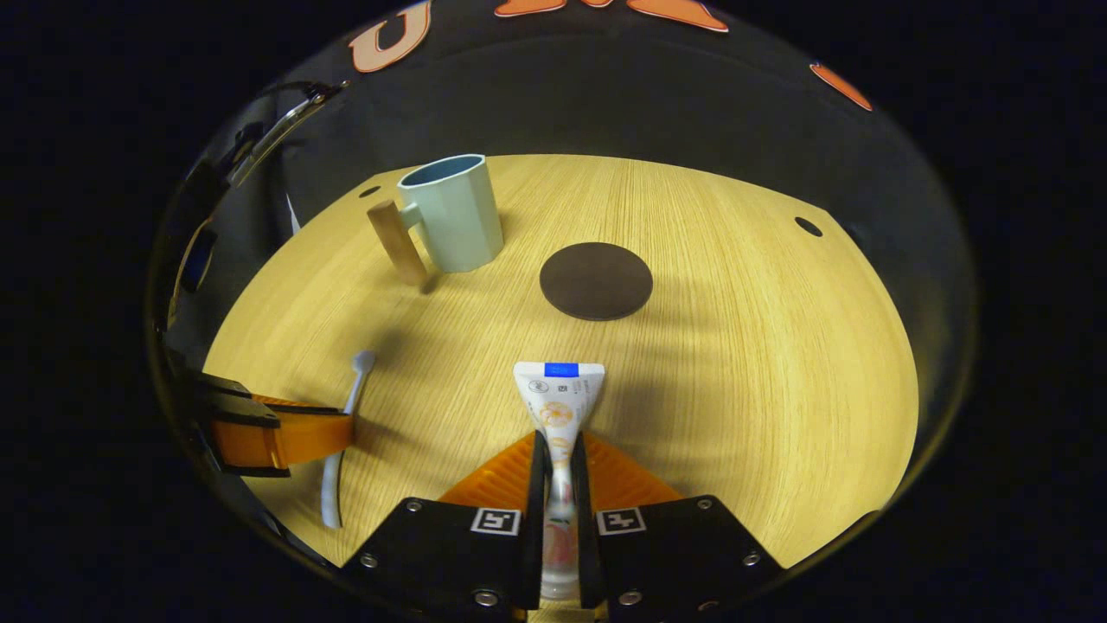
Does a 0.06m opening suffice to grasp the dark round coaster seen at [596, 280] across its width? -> No
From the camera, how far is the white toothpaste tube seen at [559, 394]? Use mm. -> 139mm
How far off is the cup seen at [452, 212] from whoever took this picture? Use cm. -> 17.8cm
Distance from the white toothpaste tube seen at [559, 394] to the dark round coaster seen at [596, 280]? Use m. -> 0.105m
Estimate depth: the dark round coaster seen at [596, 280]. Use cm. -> 20.5cm
